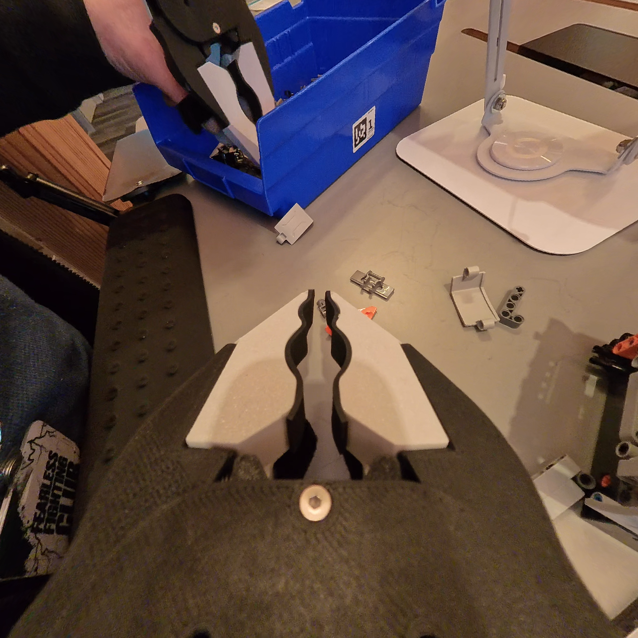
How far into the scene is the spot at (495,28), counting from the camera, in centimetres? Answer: 23.4 centimetres
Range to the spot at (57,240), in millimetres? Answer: 550 millimetres
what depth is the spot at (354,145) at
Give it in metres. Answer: 0.299 metres
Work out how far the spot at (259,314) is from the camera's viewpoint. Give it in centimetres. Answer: 23.7 centimetres
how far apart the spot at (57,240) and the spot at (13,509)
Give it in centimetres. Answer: 62.2 centimetres
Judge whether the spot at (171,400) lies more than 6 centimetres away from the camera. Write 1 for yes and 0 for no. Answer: 1
